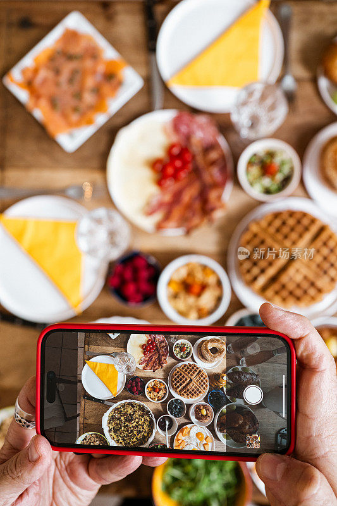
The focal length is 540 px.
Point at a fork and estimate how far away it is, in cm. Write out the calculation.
Location: (287, 74)
Opposite edges: (284, 4), (290, 104)
Span in pixels = √((290 − 284)² + (104 − 4)²) = 100 px
Physical span ≈ 19.5 cm
Distance from the camera = focal length × physical span / span in pixels = 540 × 19.5 / 100 = 105.3 cm
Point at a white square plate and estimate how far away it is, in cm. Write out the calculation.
Location: (109, 54)
Opposite edges: (48, 33), (104, 122)
Span in pixels = √((104 − 48)² + (122 − 33)²) = 105 px
Physical span ≈ 20.8 cm
Distance from the camera = focal length × physical span / span in pixels = 540 × 20.8 / 105 = 107.0 cm
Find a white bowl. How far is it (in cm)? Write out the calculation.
Location: (167, 277)
Opposite edges: (157, 286), (231, 294)
Span in pixels = √((231 − 157)² + (294 − 286)²) = 74 px
Physical span ≈ 14.1 cm
Distance from the camera = focal length × physical span / span in pixels = 540 × 14.1 / 74 = 102.9 cm
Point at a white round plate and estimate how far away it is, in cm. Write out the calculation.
Location: (143, 176)
Opposite edges: (131, 221), (162, 110)
Span in pixels = √((162 − 131)² + (221 − 110)²) = 115 px
Physical span ≈ 22.8 cm
Distance from the camera = focal length × physical span / span in pixels = 540 × 22.8 / 115 = 107.1 cm
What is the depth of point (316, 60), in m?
1.071
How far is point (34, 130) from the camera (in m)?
1.101
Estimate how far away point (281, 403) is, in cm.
73.5
